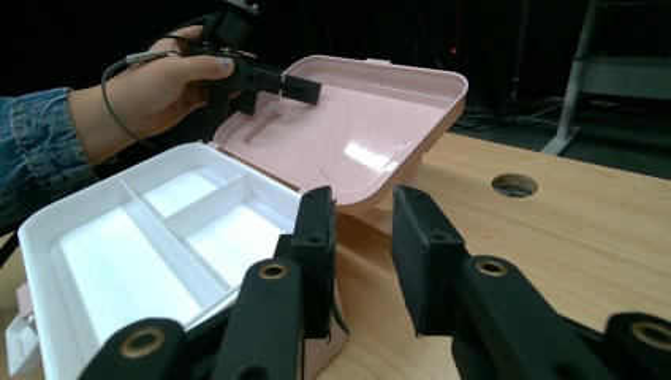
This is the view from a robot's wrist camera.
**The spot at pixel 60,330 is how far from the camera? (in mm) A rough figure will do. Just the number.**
188

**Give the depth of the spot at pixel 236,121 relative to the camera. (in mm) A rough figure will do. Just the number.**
377

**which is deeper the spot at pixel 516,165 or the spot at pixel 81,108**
spot at pixel 516,165

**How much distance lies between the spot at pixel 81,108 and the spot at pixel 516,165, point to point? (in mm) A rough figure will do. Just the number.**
493

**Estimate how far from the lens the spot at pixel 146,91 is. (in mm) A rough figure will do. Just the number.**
333

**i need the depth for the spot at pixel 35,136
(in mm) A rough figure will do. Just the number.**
313

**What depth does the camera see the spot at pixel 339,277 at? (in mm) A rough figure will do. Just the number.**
337

